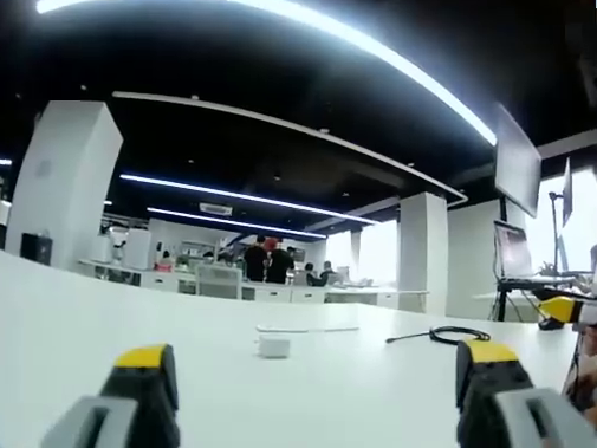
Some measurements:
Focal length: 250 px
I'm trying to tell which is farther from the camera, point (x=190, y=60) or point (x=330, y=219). Point (x=330, y=219).
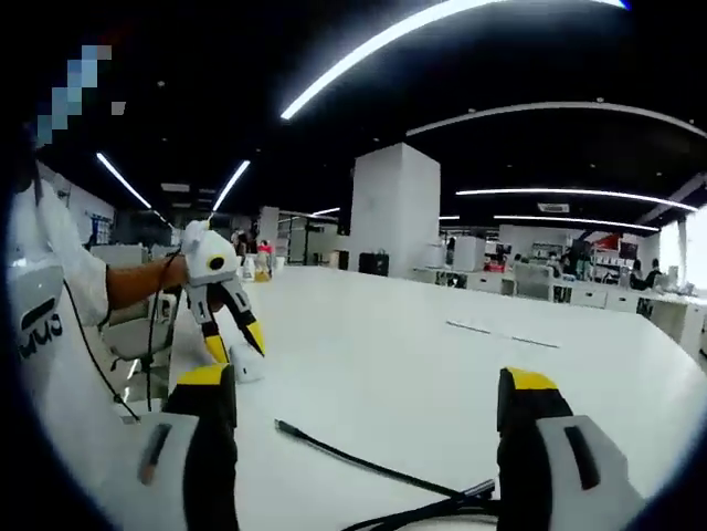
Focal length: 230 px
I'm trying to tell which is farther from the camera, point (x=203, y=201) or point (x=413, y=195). Point (x=203, y=201).
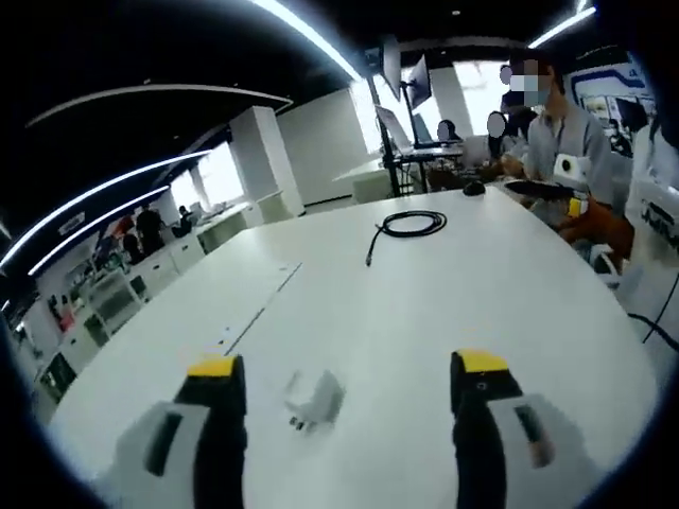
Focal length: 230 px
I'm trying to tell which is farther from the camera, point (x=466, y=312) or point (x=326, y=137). Point (x=326, y=137).
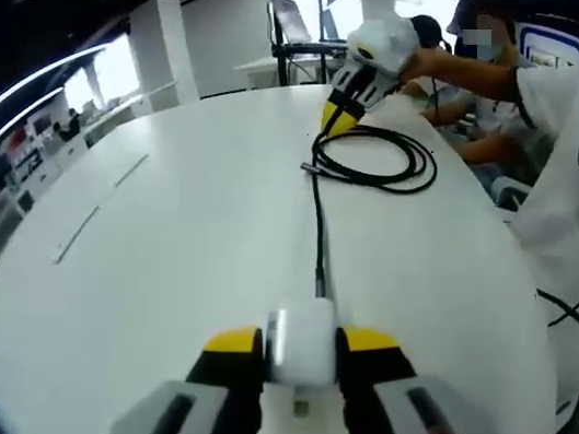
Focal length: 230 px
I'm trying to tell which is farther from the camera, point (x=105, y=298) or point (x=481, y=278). Point (x=105, y=298).
